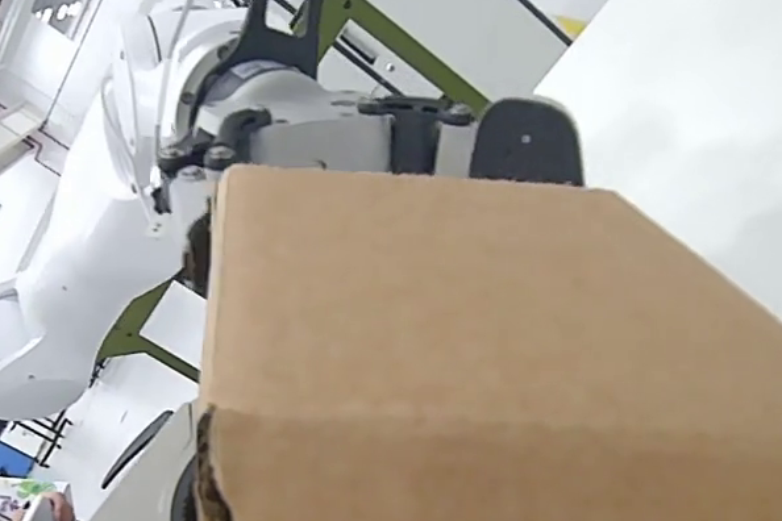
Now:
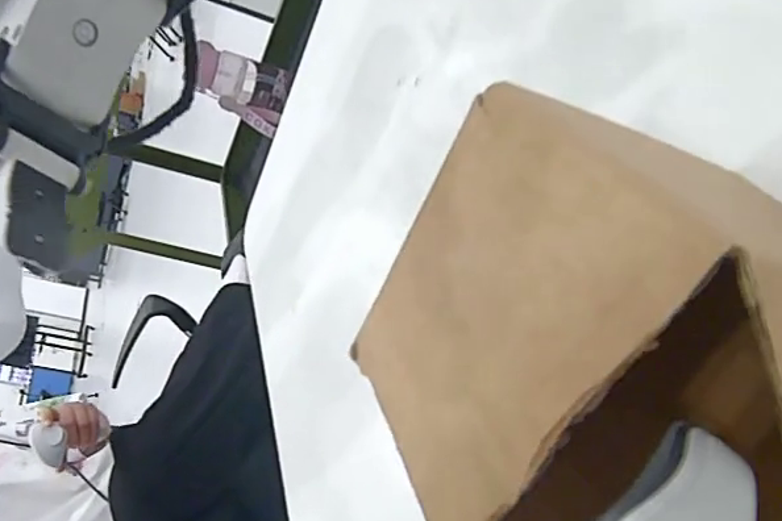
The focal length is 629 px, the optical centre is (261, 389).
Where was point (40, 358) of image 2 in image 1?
[9, 436]
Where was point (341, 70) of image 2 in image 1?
hidden
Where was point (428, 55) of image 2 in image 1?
hidden
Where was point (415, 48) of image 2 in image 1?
hidden
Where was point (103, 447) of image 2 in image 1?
out of view
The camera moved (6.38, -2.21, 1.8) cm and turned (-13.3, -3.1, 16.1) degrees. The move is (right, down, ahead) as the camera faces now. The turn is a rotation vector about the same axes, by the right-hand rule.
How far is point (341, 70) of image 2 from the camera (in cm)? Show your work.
Match in image 1: hidden, so can't triangulate
Depth ≈ 42.6 cm
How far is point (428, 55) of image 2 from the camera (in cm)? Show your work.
Match in image 1: hidden, so can't triangulate
Depth ≈ 32.2 cm
